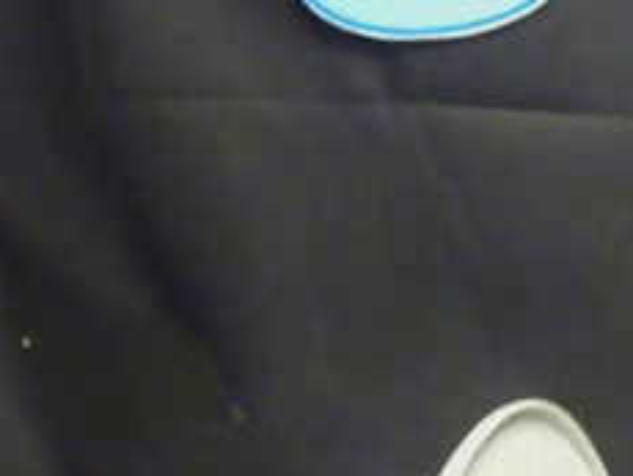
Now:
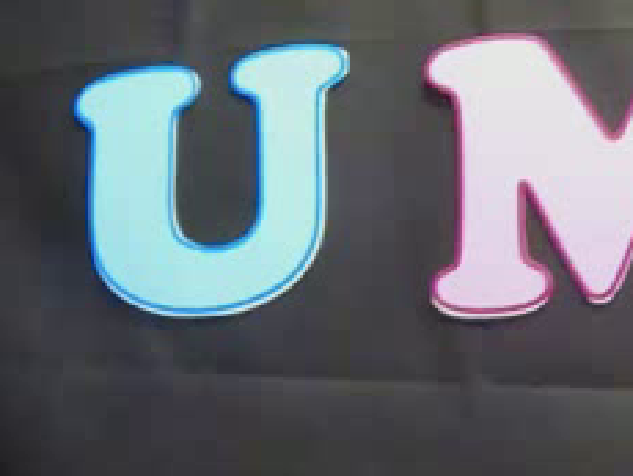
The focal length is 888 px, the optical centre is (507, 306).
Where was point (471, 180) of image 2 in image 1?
out of view
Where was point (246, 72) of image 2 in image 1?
out of view
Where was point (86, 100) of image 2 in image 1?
out of view
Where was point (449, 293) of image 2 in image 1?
out of view
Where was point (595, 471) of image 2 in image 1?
out of view
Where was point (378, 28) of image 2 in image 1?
out of view
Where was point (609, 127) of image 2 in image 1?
out of view
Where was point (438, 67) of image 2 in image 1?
out of view
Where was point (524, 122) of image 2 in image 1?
out of view
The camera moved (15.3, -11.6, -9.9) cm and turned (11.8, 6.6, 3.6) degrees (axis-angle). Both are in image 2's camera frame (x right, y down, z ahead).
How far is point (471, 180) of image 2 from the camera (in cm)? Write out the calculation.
Same point in image 1: out of view, so can't triangulate
Depth: about 87.3 cm
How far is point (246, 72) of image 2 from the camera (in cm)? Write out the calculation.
Same point in image 1: out of view, so can't triangulate
Depth: about 90.1 cm
